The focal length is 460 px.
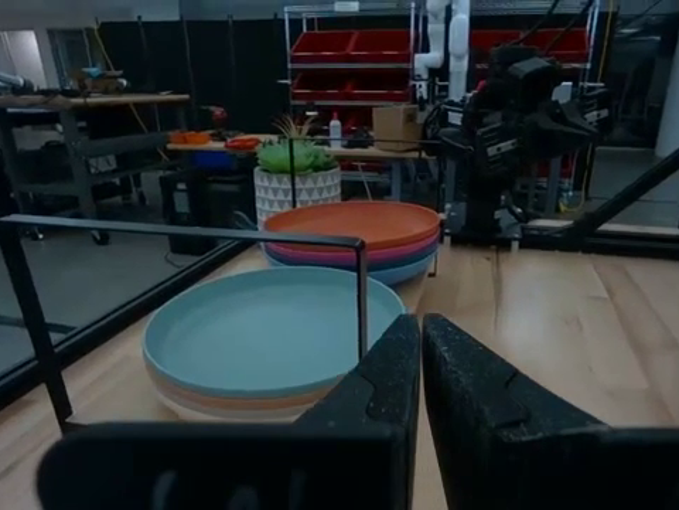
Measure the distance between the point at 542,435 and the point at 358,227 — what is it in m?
0.520

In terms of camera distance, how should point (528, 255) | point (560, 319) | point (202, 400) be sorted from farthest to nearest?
point (528, 255) > point (560, 319) > point (202, 400)

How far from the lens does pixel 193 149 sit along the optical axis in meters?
3.100

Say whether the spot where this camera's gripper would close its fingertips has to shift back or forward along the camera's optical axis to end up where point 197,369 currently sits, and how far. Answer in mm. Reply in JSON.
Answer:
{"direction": "forward", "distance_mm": 233}

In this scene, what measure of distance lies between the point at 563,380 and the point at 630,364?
7.7cm

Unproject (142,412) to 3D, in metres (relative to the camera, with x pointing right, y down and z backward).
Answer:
(-0.159, 0.128, -0.386)

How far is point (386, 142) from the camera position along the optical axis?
2.924m

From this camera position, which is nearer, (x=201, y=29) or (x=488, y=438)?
(x=488, y=438)

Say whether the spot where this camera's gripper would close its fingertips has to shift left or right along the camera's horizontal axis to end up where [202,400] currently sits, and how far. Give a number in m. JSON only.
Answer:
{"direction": "left", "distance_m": 0.099}

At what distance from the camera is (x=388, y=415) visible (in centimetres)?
6.0

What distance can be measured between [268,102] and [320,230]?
4.059 metres

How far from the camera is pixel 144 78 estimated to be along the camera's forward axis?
422.0cm

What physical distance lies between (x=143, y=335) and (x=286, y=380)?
0.338 ft

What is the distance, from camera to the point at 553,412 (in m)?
0.059

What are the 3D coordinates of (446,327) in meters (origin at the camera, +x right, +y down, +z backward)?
(0.023, 0.015, -0.094)

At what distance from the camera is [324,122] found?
336.2 cm

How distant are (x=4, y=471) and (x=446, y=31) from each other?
2701 mm

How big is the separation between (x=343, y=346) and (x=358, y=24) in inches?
164.09

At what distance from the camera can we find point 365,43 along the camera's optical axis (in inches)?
149.92

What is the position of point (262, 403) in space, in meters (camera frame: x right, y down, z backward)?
(-0.044, 0.085, -0.268)

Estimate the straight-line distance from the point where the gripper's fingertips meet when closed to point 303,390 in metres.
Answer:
0.177

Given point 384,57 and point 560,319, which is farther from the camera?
point 384,57

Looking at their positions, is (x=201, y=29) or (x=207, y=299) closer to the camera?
(x=207, y=299)

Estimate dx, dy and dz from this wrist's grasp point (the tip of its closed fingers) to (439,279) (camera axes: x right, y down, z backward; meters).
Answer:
(0.116, 0.014, -0.510)

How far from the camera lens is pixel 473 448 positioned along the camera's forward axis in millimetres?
68

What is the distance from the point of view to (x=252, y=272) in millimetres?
424

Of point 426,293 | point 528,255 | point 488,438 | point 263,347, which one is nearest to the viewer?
point 488,438
